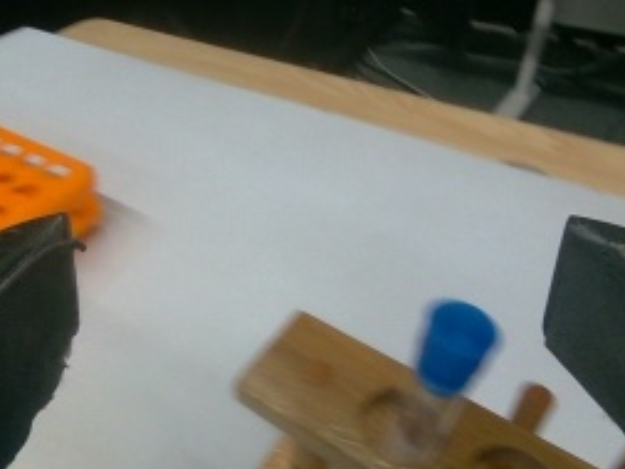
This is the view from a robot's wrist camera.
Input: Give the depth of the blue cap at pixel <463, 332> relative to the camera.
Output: 11.9 cm.
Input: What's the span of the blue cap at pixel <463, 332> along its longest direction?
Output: Around 2.1 cm, longest side.
